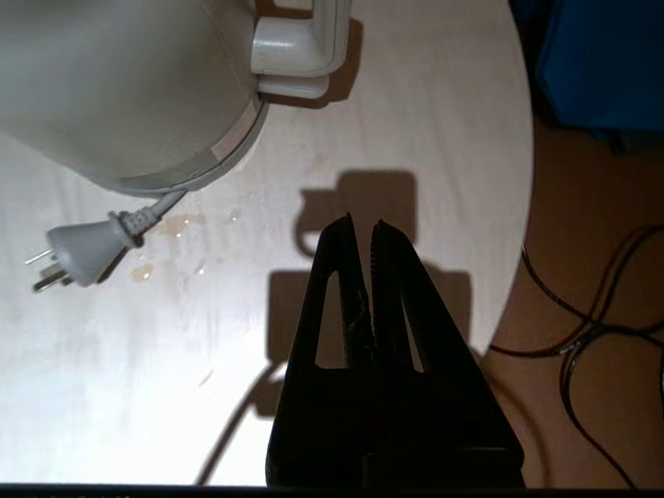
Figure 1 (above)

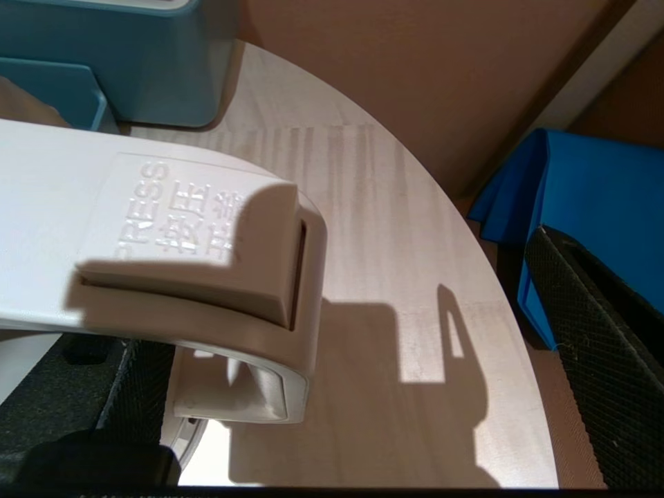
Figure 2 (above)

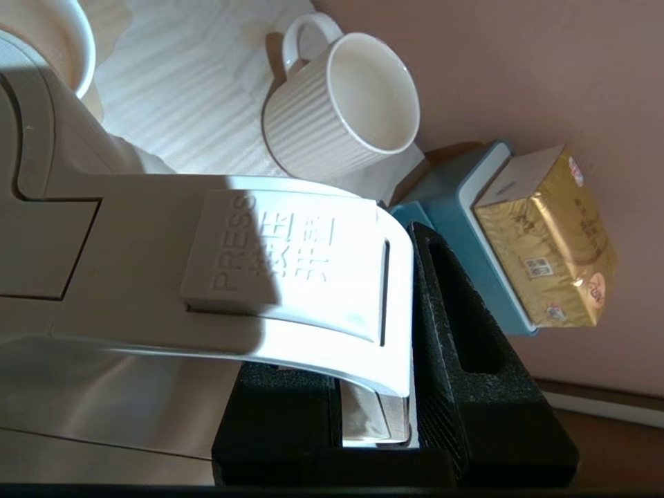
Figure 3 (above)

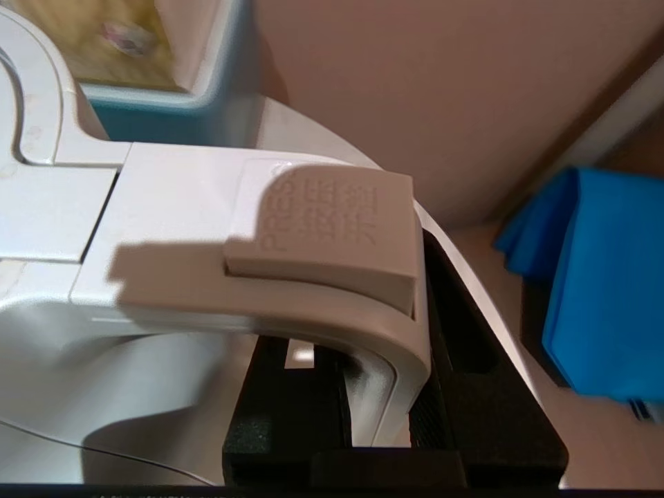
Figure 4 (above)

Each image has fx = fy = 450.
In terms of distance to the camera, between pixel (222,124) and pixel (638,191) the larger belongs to pixel (638,191).
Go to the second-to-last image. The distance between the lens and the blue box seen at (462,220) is 380 millimeters.
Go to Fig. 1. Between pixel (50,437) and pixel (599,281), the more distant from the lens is pixel (599,281).
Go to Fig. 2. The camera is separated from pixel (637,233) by 486 millimeters.
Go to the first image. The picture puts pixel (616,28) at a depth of 487 millimeters.
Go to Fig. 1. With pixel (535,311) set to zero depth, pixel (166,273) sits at -296 millimeters.
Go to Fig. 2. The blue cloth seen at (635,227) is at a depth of 486 millimeters.
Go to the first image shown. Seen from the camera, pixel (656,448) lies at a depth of 538 millimeters.
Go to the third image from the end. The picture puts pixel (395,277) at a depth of 252 millimeters.
